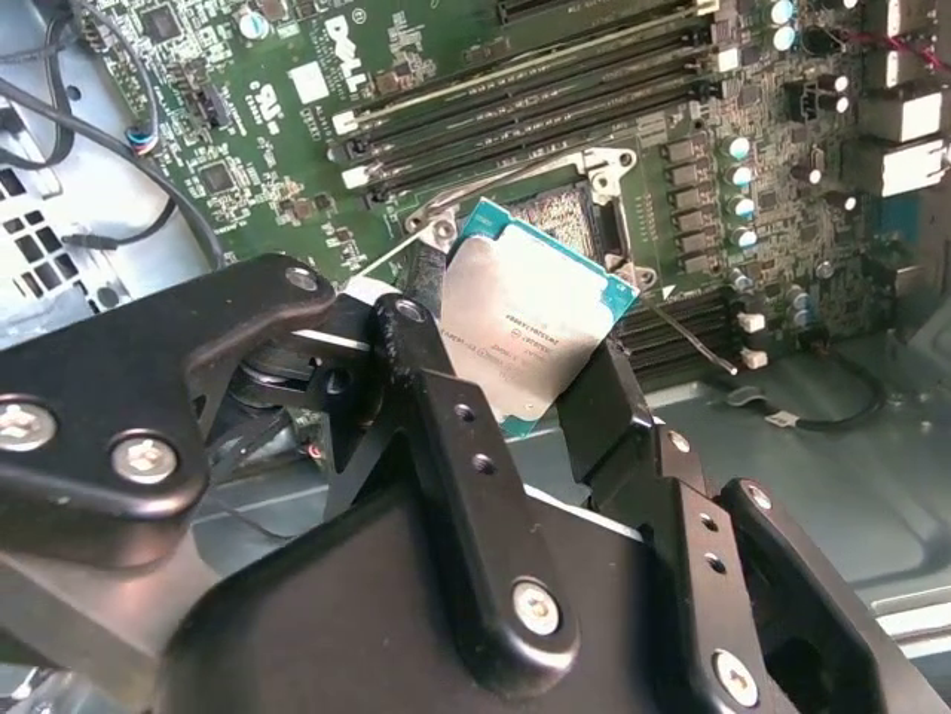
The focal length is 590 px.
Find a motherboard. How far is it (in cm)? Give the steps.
Location: (675, 137)
Opposite edges: (179, 184), (924, 184)
Span in pixels = 924 - 179 = 745 px
Actual span: about 30.8 cm
Distance from the camera = focal length * actual span / span in pixels = 590 * 30.8 / 745 = 24.4 cm
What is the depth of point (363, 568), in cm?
6.4
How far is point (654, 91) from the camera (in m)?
0.238
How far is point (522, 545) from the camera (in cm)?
6.8
